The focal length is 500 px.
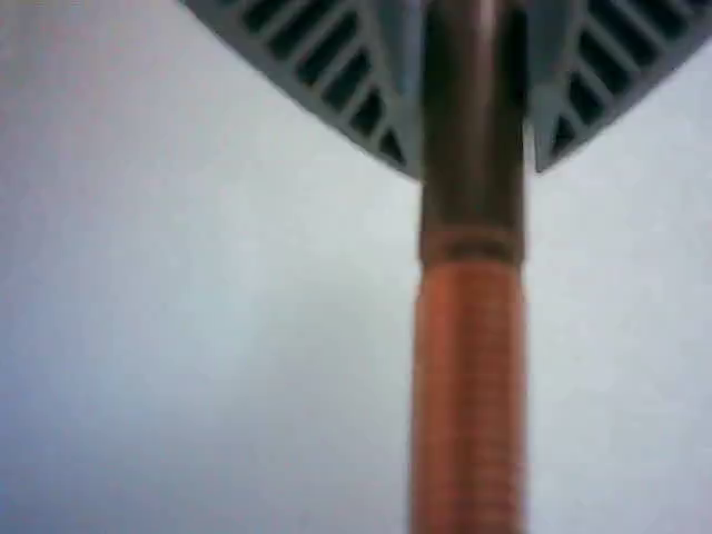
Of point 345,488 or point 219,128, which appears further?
point 345,488

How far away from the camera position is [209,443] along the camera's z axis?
204mm

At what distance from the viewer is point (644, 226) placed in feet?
0.499

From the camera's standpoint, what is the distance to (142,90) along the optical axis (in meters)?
0.144

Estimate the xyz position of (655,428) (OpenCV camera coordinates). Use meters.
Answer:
(0.114, 0.062, 0.185)

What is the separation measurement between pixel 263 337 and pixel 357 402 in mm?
44

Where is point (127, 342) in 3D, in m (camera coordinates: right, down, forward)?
(-0.078, 0.029, 0.184)

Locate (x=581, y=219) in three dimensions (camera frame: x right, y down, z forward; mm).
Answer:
(71, -12, 153)

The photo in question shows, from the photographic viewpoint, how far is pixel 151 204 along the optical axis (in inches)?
6.26

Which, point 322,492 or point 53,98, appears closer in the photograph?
point 53,98

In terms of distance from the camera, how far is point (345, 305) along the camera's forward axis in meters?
0.171

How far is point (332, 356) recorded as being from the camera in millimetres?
181

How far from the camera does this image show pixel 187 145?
15.0cm

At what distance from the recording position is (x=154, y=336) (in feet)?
0.596

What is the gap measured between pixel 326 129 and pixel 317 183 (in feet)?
0.053

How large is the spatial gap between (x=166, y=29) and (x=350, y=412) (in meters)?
0.141

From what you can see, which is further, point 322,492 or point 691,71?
point 322,492

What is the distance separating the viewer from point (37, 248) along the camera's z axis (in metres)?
0.168

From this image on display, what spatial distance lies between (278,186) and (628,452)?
0.163 metres

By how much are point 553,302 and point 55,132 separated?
16.3 cm

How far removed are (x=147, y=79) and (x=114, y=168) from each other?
1.17 inches
